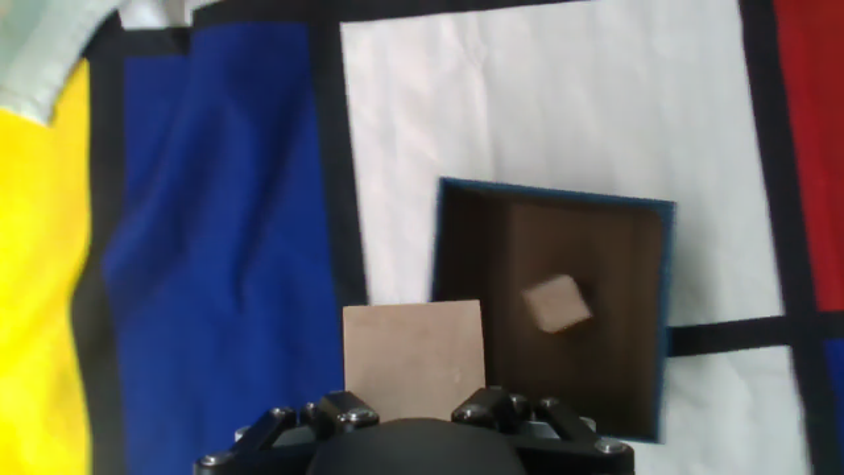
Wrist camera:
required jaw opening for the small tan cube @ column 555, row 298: 3 cm.
